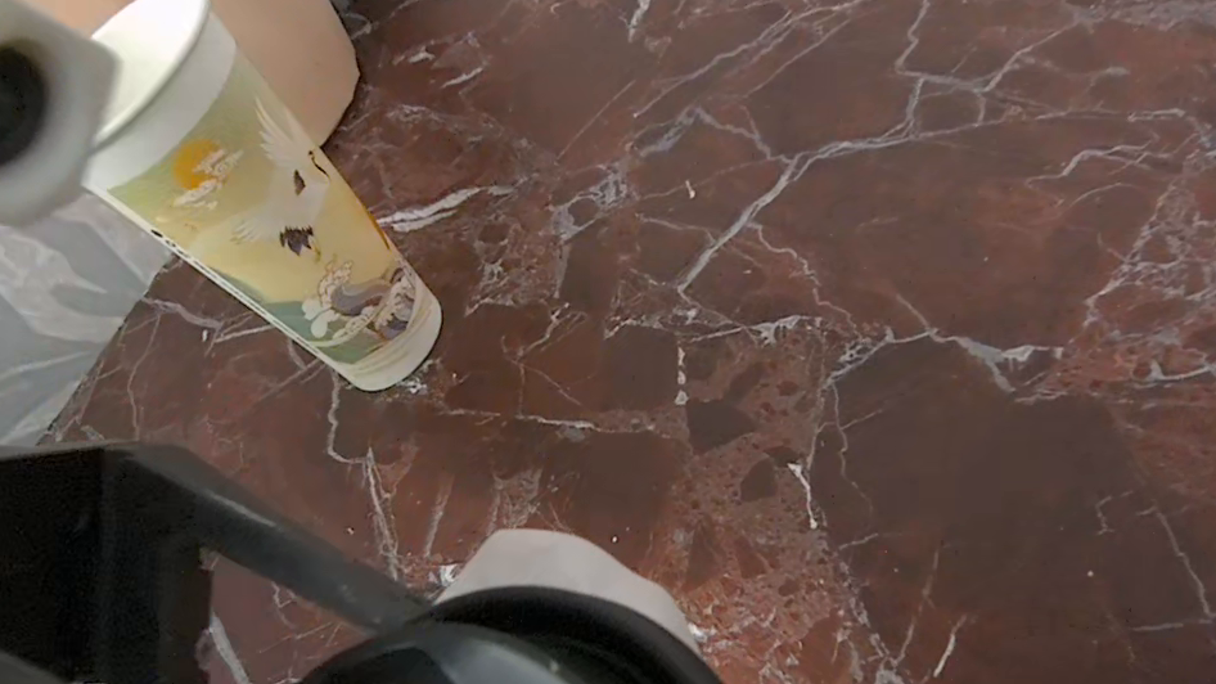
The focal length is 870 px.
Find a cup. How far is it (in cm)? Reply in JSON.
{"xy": [205, 167], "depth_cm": 33.1}
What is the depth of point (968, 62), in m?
0.383
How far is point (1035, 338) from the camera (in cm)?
30.7
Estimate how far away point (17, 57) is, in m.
0.134
